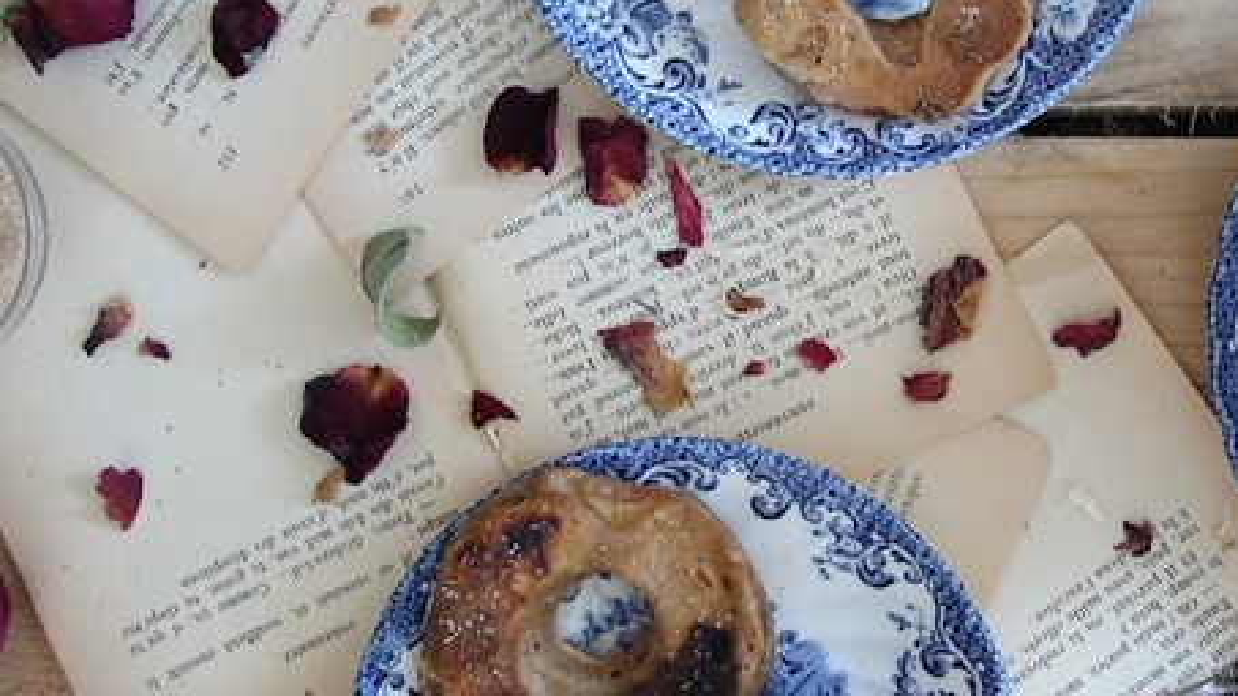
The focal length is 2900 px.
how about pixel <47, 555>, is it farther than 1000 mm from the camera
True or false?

false

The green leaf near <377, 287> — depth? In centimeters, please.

Estimated at 70.0 cm.

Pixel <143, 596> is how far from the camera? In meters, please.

About 0.714 m from the camera.

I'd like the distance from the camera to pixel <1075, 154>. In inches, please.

About 28.3 in from the camera.

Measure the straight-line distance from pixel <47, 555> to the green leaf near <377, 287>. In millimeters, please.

Roughly 108 mm.

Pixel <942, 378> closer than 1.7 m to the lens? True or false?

true

